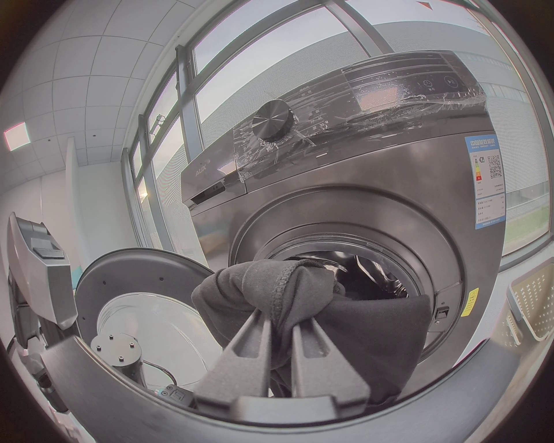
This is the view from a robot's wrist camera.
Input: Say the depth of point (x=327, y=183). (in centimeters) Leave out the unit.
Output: 17.7
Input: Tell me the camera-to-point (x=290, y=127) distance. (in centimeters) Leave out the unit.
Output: 17.2
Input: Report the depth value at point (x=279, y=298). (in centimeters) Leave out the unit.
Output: 6.2
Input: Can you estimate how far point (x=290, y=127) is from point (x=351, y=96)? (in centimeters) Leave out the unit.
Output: 8.5
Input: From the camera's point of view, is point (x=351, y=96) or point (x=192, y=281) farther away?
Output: point (x=192, y=281)
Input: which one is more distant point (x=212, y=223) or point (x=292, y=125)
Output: point (x=212, y=223)
